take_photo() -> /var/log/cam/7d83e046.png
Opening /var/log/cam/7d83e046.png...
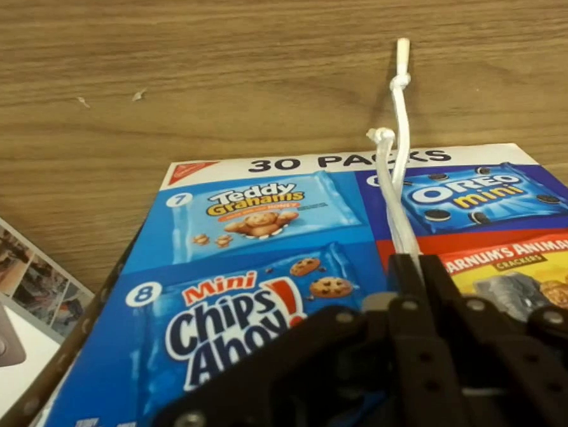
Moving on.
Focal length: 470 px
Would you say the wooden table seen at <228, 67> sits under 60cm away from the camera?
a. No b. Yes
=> b
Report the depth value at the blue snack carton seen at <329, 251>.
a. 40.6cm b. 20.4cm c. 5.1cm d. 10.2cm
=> b
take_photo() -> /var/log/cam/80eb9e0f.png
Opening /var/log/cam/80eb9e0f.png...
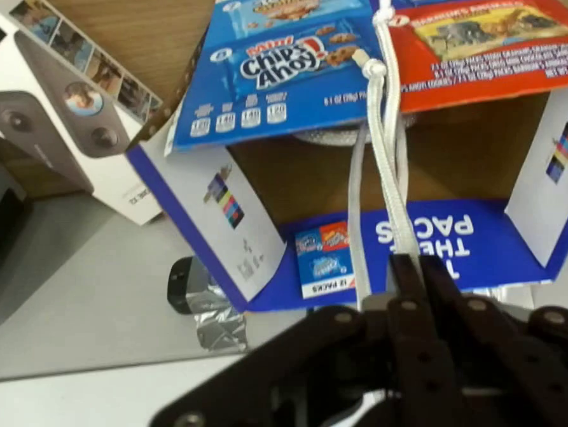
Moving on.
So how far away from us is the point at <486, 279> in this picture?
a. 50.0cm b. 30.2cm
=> b
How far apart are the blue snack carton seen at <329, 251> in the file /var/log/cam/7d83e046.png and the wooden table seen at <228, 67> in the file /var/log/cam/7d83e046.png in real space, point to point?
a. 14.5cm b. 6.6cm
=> a
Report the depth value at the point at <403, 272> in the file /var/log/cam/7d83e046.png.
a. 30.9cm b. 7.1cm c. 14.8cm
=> c
